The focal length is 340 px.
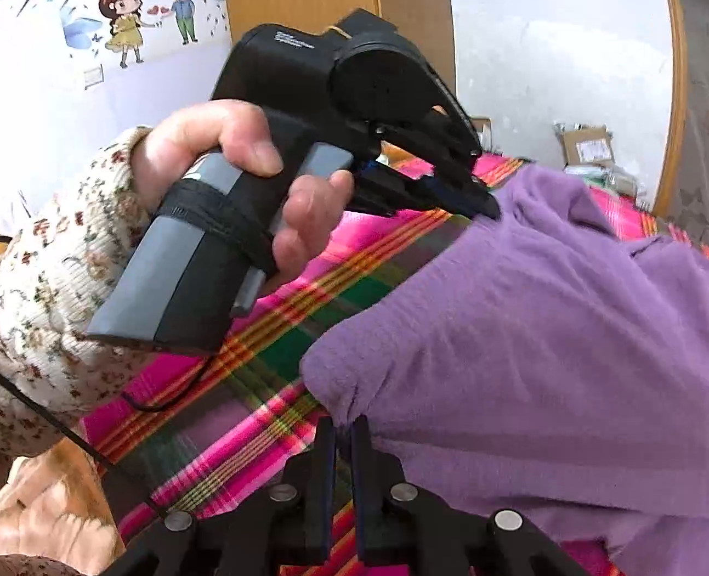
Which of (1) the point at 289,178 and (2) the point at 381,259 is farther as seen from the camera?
(2) the point at 381,259

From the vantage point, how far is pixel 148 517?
117 millimetres

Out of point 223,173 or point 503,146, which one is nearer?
point 223,173

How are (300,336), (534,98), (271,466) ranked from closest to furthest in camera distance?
(271,466), (300,336), (534,98)

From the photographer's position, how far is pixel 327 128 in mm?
138

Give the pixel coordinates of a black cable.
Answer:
[6,385]

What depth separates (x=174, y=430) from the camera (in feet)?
0.531

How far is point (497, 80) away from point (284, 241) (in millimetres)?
1513

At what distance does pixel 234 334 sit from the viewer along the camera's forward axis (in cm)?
22.4

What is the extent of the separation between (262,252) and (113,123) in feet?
4.702

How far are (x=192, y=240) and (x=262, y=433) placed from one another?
113 mm

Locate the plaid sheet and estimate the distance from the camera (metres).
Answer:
[248,368], 0.198 metres

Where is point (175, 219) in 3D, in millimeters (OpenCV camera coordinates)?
(-57, -24, 96)

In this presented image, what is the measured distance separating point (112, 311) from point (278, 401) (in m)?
0.115

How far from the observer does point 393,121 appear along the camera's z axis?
0.146m

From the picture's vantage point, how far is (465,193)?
0.682ft

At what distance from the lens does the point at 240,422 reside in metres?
0.167

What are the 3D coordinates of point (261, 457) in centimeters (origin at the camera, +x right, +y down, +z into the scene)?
(-4.7, 8.4, 14.9)

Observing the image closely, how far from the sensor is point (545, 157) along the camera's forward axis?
1.197 m
